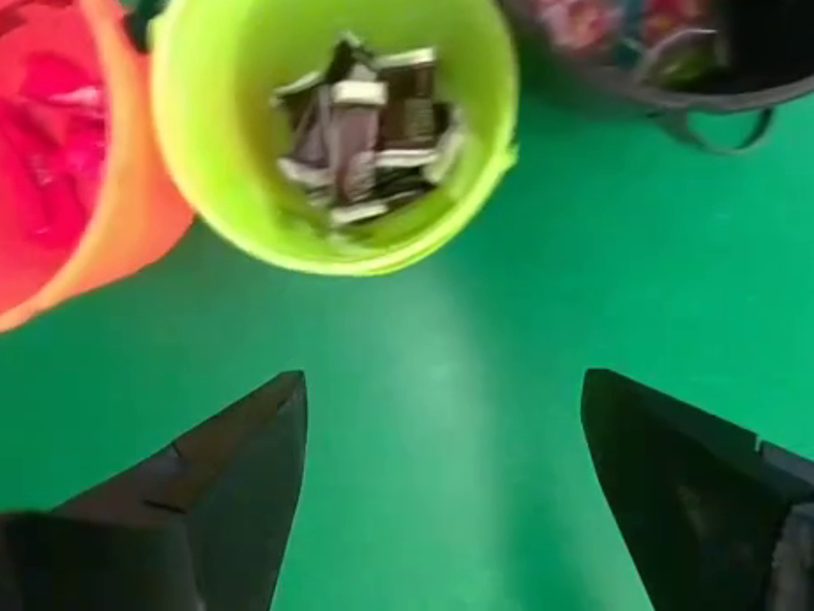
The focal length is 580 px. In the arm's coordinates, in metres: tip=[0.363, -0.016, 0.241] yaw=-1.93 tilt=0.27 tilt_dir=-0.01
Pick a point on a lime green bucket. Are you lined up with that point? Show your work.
Lime green bucket: at (251, 29)
Where the gripper would land: (455, 284)
Error right in the picture ~ -0.099 m
Error up in the picture ~ 0.128 m
Picture right, in the arm's axes = (cos(yaw), sin(yaw)) = (cos(-1.93), sin(-1.93)) = (-0.352, -0.936)
Picture up, in the arm's axes = (-sin(yaw), cos(yaw)) = (0.936, -0.352)
Move = error right * picture right + error up * picture up = -0.099 * (-0.352, -0.936) + 0.128 * (0.936, -0.352) = (0.155, 0.048) m
Goal = tip + move = (0.363, -0.016) + (0.155, 0.048) = (0.518, 0.032) m
Distance to move = sqrt(0.155**2 + 0.048**2) = 0.162 m
Lined up (within 0.02 m)? 0.162 >= 0.02, so no
